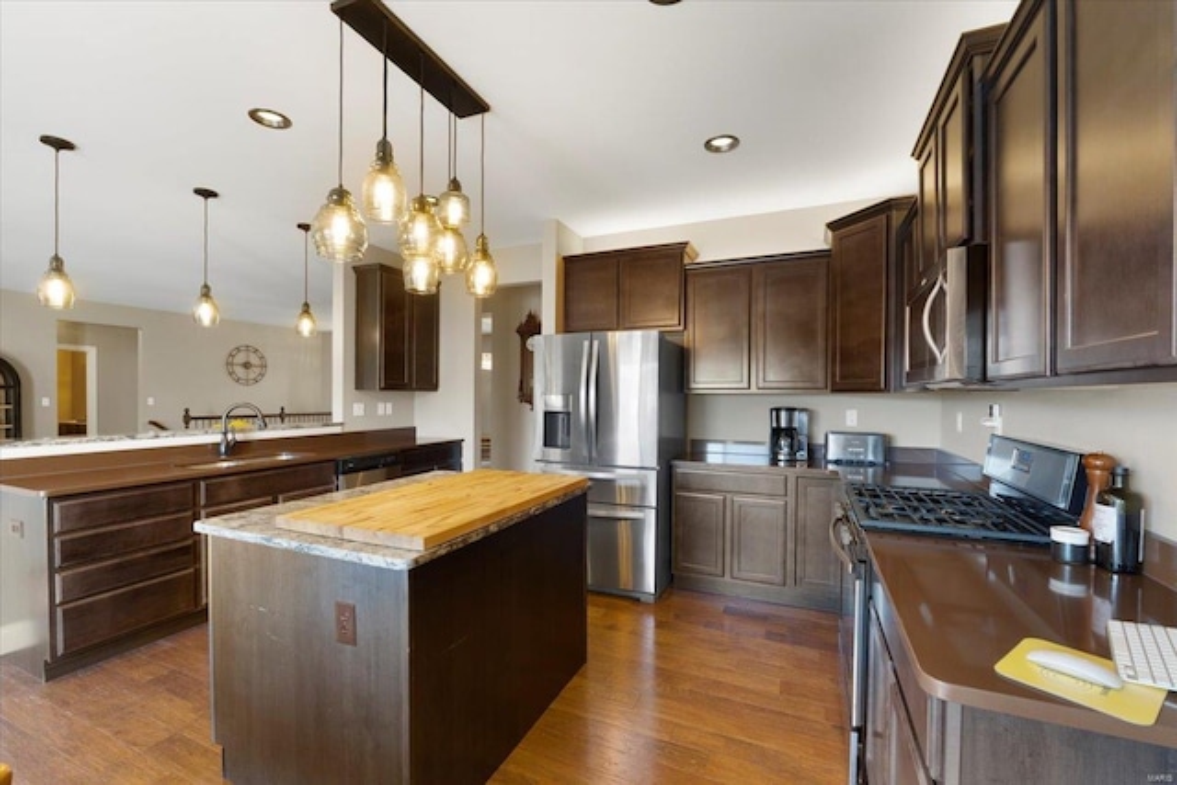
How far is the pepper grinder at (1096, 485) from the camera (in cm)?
138.7
